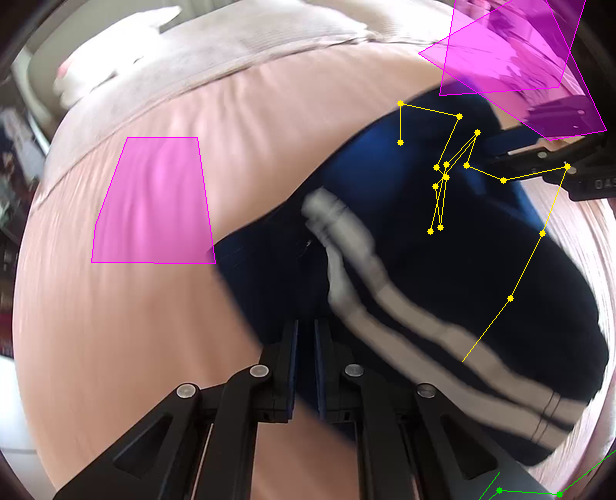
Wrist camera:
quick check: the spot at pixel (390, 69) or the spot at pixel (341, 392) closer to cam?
the spot at pixel (341, 392)
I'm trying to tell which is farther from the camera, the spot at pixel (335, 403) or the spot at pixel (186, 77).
the spot at pixel (186, 77)
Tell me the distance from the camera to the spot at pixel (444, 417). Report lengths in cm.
5.6 centimeters
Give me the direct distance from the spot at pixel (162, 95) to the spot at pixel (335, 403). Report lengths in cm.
56.3 centimeters
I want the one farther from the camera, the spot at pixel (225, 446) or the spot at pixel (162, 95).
the spot at pixel (162, 95)
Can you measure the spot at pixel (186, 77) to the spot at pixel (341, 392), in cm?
57.6 centimeters
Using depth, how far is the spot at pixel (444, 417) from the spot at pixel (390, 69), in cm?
48.5 centimeters
